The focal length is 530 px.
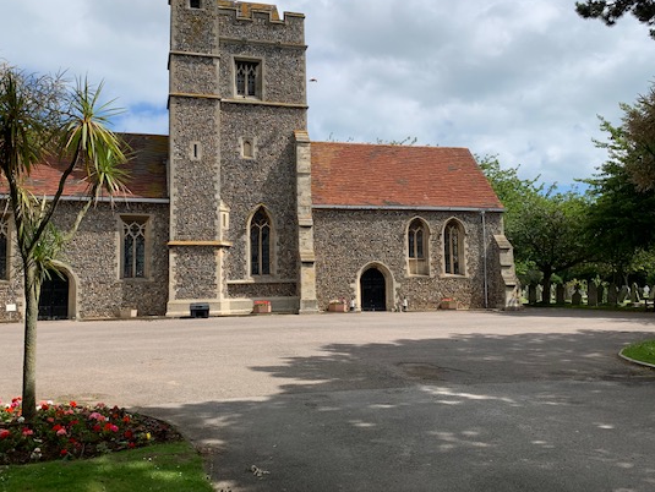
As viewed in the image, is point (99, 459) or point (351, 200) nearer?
point (99, 459)

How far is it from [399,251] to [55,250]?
2220 cm

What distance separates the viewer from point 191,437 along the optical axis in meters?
5.57

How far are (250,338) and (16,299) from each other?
12907 millimetres

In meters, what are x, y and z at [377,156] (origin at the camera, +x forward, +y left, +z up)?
(30.15, -2.83, 5.10)

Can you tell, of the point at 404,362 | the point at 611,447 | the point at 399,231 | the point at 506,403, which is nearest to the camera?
the point at 611,447

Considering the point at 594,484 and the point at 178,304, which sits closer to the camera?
the point at 594,484

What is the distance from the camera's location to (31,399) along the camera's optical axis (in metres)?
5.60

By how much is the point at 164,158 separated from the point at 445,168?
15399 millimetres

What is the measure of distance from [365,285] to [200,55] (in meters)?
13.7

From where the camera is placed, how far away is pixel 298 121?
87.4 ft

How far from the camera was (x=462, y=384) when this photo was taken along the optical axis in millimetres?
8316

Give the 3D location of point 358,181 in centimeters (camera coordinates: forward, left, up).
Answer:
(2803, -160, 339)

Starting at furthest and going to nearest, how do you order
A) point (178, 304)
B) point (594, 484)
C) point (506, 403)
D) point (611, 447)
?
1. point (178, 304)
2. point (506, 403)
3. point (611, 447)
4. point (594, 484)

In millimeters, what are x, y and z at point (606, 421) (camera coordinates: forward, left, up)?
(6182, -3165, -1991)

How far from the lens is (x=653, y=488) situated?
4229 millimetres

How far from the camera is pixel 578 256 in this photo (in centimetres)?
3188

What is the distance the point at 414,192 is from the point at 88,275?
53.7 feet

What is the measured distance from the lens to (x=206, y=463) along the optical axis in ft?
15.6

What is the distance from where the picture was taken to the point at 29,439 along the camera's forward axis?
5.02 meters

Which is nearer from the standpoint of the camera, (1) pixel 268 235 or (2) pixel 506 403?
(2) pixel 506 403

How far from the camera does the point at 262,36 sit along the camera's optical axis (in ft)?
87.1

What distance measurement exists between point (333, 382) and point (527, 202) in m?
33.0
